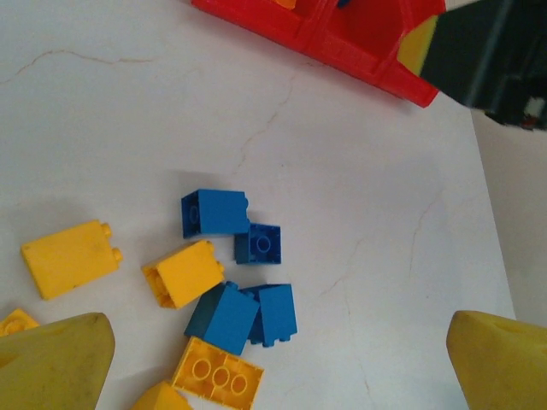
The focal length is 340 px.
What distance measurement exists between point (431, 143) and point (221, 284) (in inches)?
17.32

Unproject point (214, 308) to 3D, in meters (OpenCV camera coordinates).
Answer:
(-0.040, 0.070, 0.226)

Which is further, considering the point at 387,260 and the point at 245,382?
the point at 387,260

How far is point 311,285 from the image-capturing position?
32.1cm

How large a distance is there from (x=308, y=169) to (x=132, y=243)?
19.0 centimetres

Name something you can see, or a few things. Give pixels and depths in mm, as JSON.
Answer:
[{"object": "red containers", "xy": [342, 38], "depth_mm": 354}]

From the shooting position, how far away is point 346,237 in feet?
1.195

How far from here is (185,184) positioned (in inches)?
10.32

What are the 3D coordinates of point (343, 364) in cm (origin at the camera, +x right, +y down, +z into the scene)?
(6.7, 15.6, 32.5)

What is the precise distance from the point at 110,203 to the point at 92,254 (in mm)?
50

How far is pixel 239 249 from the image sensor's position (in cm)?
26.8

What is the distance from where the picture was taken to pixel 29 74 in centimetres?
21.1

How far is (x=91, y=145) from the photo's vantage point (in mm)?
225

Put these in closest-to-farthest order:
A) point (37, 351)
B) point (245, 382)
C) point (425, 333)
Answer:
point (37, 351)
point (245, 382)
point (425, 333)

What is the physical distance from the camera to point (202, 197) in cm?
23.4

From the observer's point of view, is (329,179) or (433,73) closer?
(433,73)

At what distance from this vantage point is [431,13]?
47.5 centimetres
